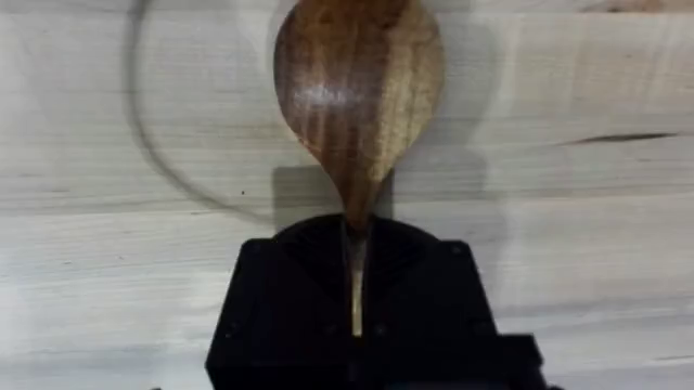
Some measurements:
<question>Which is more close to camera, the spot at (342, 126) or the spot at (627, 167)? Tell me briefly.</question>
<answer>The spot at (342, 126), I think.</answer>
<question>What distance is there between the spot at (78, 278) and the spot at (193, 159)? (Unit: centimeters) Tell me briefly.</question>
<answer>Best guess: 10 centimetres.</answer>
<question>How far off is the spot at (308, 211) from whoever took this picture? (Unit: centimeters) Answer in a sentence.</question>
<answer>I'd say 21 centimetres.</answer>
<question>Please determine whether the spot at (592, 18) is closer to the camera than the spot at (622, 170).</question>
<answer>Yes.</answer>
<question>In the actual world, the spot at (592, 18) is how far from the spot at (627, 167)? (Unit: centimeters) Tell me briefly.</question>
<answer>Best guess: 8 centimetres.</answer>
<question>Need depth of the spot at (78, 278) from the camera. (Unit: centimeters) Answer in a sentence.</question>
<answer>I'd estimate 21 centimetres.</answer>
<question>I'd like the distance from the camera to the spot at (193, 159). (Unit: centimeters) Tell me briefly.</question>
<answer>Around 19 centimetres.</answer>
